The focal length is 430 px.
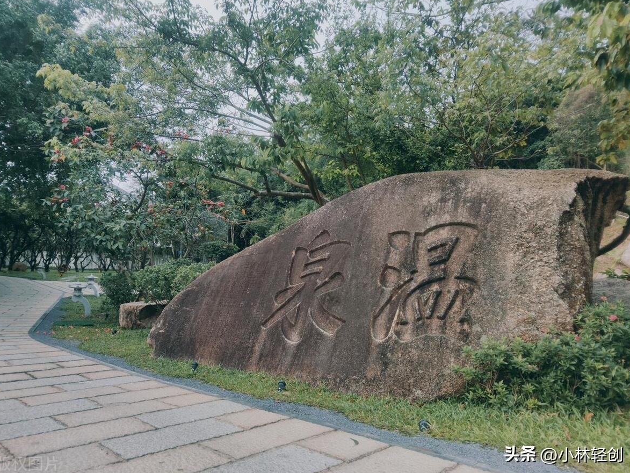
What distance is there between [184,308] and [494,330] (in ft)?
11.3

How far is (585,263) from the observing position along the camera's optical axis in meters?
3.09

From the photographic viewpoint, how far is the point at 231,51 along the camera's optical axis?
610 centimetres

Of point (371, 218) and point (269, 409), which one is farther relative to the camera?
point (371, 218)

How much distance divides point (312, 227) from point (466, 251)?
1.57 meters

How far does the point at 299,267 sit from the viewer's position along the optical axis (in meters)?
4.25

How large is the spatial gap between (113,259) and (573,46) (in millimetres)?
8643

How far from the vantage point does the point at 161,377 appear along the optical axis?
4.29 m

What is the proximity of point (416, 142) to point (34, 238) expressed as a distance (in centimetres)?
2922

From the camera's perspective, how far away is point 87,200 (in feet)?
23.5

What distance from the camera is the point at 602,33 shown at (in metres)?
2.72

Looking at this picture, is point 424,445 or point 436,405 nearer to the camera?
point 424,445

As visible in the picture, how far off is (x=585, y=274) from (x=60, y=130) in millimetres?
7901

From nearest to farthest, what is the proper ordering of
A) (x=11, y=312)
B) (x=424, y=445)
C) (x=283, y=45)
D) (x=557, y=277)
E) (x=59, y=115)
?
(x=424, y=445), (x=557, y=277), (x=283, y=45), (x=59, y=115), (x=11, y=312)

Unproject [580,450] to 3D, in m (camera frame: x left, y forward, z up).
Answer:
(-1.37, 2.22, -1.10)

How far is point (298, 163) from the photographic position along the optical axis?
20.9ft

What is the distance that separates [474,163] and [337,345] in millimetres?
4334

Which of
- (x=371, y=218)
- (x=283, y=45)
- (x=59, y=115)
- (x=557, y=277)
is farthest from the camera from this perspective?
(x=59, y=115)

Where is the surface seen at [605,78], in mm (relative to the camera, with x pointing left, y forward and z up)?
(-2281, 3365, 1237)

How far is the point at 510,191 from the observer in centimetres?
327

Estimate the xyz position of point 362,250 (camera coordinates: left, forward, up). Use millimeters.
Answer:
(-425, 3815, -126)

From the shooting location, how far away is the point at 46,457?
2.21 m
